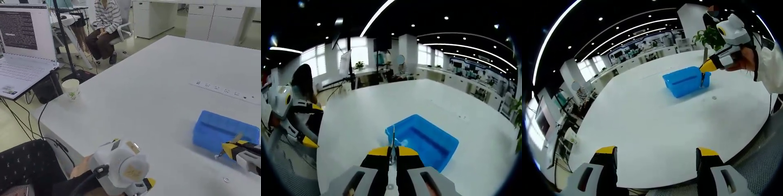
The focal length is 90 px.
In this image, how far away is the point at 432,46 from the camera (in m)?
4.629

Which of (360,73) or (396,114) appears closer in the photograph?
(396,114)

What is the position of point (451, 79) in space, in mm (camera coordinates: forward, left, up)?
(2046, -1741, 746)

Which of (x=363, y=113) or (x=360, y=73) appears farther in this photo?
(x=360, y=73)

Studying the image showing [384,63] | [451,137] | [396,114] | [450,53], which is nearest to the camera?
[451,137]

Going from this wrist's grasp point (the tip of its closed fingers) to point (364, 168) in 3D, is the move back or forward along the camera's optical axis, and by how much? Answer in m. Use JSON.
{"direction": "back", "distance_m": 0.072}

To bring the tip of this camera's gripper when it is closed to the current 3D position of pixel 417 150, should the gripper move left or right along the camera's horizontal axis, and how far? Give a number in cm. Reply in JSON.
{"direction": "right", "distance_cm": 6.4}

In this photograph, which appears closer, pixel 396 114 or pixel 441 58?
pixel 396 114

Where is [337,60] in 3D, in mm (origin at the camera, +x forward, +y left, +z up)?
(3099, 2582, 2083)

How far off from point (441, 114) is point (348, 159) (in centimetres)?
40.6

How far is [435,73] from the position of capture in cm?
304.5

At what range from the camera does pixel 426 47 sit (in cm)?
460.1

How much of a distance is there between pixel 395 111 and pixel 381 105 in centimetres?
8.7

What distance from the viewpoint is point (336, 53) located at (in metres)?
2.897

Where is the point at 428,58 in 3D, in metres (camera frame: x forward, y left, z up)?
(4.981, -2.519, 3.184)

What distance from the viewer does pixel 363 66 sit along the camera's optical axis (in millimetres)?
2877

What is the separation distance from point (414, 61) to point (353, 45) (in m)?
3.159

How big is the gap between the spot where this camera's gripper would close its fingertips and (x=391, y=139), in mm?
94

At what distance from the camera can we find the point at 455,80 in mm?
1931

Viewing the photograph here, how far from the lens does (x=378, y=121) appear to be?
32.8 cm

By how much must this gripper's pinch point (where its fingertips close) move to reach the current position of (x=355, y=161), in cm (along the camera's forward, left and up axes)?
(5.0, 10.1, -8.7)

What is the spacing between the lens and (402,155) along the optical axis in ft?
0.254

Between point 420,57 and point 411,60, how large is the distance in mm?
1552

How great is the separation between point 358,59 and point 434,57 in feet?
16.913

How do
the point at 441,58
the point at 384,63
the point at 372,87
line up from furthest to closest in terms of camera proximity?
1. the point at 441,58
2. the point at 384,63
3. the point at 372,87

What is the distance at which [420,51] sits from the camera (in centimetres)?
453.7

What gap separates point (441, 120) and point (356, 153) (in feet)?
1.105
